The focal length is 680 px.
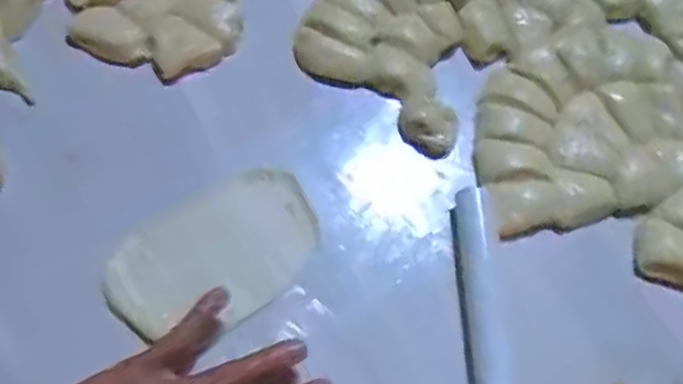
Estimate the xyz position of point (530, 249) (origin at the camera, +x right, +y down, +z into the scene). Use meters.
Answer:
(0.126, 0.038, 0.451)

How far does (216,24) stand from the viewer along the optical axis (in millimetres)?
492

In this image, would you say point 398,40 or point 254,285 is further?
point 398,40

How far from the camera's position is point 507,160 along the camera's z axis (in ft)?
1.527

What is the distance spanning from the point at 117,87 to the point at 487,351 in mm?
327

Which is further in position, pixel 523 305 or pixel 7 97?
pixel 7 97

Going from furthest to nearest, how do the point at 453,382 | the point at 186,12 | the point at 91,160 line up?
the point at 91,160
the point at 186,12
the point at 453,382

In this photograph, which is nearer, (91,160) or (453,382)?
(453,382)

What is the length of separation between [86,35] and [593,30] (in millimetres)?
372

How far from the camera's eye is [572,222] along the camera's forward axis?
1.501 ft

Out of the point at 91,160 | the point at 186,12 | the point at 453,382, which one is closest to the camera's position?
the point at 453,382

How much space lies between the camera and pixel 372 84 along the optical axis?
49.1 cm

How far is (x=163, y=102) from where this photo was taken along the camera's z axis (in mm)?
539

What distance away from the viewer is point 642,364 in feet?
1.411

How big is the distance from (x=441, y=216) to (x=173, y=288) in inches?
7.17

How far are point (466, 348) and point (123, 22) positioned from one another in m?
0.328

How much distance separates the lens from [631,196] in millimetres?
463

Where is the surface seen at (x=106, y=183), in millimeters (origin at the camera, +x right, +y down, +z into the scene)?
(-197, -7, 567)

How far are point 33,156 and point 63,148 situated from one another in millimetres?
23

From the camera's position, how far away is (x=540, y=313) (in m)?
0.439

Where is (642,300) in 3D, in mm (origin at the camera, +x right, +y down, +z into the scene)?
(198, 72, 444)

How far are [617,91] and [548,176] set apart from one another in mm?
88

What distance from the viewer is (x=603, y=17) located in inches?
20.07
